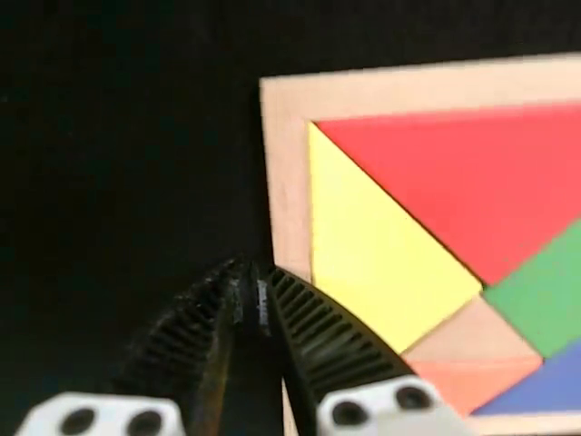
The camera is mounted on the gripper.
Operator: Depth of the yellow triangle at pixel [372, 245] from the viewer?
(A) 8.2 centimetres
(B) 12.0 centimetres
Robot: B
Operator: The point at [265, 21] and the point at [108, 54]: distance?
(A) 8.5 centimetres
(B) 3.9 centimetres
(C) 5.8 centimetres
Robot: B
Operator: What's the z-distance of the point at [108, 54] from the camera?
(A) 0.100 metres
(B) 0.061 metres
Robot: A
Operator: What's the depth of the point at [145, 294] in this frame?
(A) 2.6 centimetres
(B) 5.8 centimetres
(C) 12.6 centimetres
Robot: C
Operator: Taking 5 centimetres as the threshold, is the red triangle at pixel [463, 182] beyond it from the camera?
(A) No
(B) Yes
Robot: B
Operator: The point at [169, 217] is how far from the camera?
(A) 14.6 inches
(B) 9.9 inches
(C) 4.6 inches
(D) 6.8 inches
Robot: C
